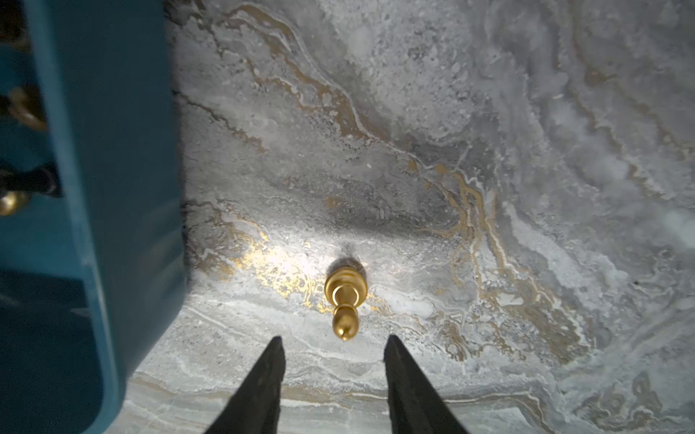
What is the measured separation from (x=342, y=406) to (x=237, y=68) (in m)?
0.21

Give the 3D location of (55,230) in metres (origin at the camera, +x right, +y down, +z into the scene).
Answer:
(-0.164, 0.010, 0.142)

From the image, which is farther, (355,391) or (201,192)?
(355,391)

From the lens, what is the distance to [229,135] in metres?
0.13

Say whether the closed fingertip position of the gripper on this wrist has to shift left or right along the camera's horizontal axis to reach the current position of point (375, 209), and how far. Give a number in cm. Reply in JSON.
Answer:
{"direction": "right", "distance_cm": 2.1}

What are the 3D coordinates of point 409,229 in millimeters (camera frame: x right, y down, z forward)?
(42, 9, 140)

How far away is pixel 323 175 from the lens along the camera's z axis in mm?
133

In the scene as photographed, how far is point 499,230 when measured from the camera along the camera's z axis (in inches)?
5.42

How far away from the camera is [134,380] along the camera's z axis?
0.17m

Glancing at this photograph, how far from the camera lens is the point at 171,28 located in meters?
0.12

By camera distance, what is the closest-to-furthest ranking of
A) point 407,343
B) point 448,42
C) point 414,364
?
point 414,364 < point 448,42 < point 407,343

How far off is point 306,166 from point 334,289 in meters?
0.07

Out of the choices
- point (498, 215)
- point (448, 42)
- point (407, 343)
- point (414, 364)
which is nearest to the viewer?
point (414, 364)

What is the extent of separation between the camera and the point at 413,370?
7.4cm

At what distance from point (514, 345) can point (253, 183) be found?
7.51 inches

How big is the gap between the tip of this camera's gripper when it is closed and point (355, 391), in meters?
0.10

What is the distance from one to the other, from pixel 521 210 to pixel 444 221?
0.136ft

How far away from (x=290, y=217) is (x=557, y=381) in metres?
0.21

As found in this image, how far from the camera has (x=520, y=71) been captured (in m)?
0.12

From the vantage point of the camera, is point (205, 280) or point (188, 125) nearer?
point (188, 125)

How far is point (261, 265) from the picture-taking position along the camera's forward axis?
14.8 centimetres

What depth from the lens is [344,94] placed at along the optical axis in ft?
0.40

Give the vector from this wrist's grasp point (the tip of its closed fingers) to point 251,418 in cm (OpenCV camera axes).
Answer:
(-2.2, -0.2, -3.5)

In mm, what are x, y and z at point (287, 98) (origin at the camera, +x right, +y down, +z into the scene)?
(-25, -54, 124)

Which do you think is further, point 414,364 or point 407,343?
point 407,343

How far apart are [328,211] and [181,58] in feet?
0.34

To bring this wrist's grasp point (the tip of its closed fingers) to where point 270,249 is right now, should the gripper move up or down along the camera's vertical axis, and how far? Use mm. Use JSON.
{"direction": "up", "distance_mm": 30}
